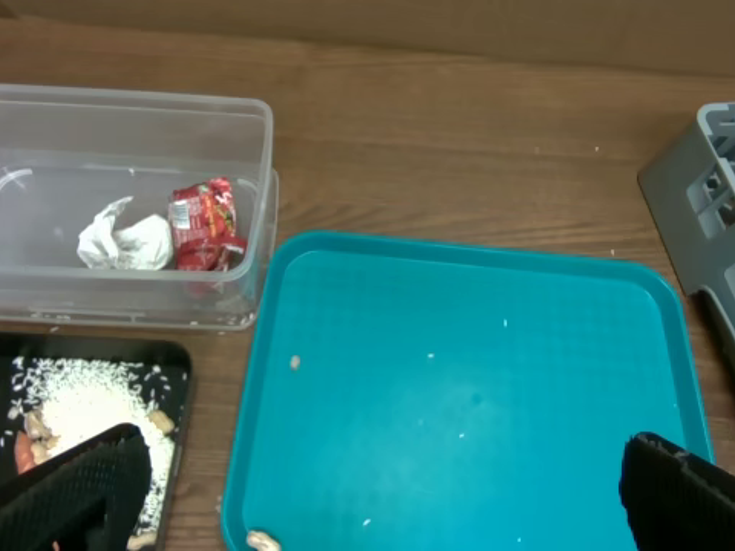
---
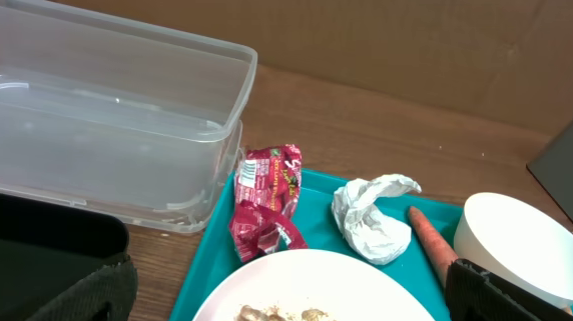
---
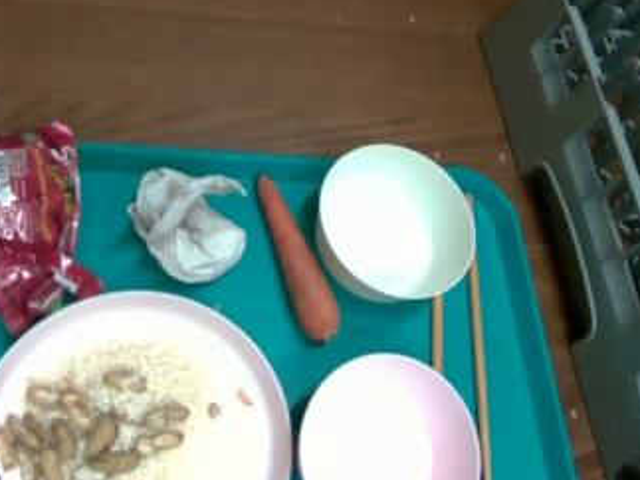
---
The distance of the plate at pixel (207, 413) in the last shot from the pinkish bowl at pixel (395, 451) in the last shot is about 5 inches.
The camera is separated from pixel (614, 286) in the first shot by 20 inches.
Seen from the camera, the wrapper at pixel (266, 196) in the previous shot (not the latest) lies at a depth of 12 inches.
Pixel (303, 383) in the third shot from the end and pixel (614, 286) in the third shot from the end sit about 13 inches from each other.
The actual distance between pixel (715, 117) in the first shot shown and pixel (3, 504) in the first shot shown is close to 24 inches.
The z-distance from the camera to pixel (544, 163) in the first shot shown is 23 inches.
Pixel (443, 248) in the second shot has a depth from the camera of 12 inches.
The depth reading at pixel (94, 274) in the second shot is 3 inches.
